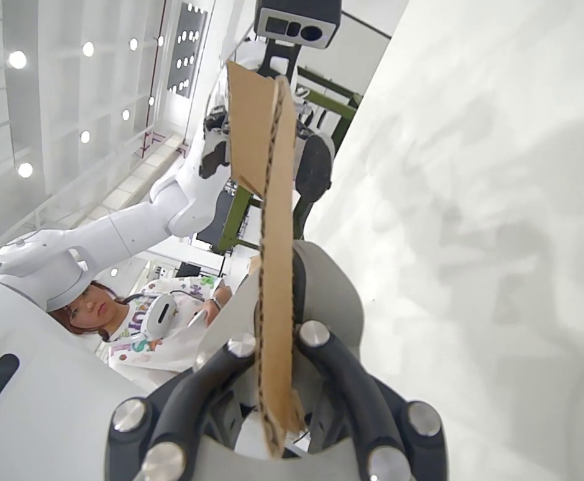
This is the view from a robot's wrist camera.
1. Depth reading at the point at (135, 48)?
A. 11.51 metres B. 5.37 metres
B
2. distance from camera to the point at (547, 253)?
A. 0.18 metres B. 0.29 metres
A
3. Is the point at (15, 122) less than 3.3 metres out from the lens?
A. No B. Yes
A
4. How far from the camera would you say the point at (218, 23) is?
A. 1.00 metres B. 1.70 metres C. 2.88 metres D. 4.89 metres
D
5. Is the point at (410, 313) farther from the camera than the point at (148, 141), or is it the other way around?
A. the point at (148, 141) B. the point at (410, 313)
A
